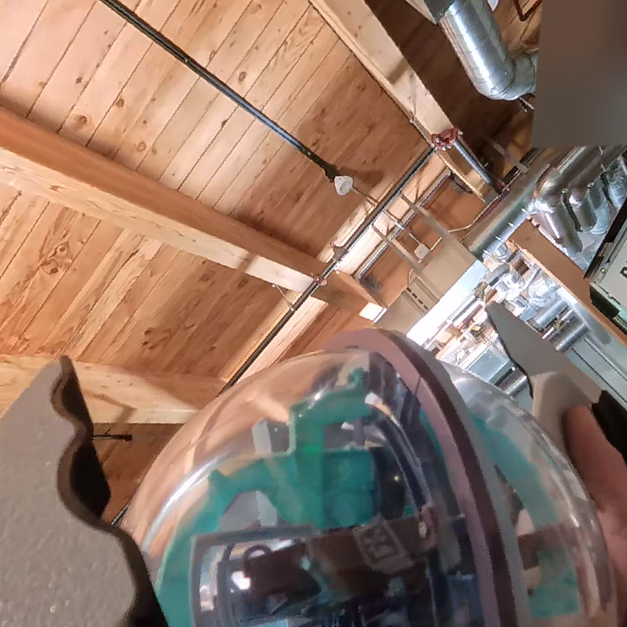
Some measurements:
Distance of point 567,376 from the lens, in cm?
22.2 cm
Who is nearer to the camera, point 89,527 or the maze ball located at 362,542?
point 89,527
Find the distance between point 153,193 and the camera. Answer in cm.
291.0 cm
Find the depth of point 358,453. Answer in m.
0.139 m
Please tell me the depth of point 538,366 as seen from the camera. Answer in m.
0.228 m
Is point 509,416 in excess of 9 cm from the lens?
yes
